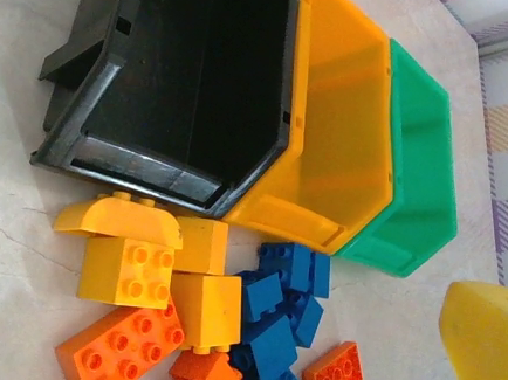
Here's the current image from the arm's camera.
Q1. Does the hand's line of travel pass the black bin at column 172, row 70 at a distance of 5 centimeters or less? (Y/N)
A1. Y

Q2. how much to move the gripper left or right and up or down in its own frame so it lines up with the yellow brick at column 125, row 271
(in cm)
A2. Left: 3.9 centimeters; down: 8.4 centimeters

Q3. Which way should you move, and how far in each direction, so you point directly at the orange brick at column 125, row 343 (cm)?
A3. Left: 4.1 centimeters; down: 12.5 centimeters

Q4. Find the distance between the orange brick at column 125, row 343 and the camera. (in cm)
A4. ~23.2 centimeters

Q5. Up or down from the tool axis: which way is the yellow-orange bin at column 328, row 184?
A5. Down

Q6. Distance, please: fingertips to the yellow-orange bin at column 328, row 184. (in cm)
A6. ~28.7 centimeters

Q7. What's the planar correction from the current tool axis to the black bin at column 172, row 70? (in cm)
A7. Left: 2.3 centimeters; down: 2.6 centimeters

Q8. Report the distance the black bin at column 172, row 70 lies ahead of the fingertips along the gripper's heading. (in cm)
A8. ~23.1 centimeters

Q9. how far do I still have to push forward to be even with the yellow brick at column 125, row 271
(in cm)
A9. ~10.1 centimeters

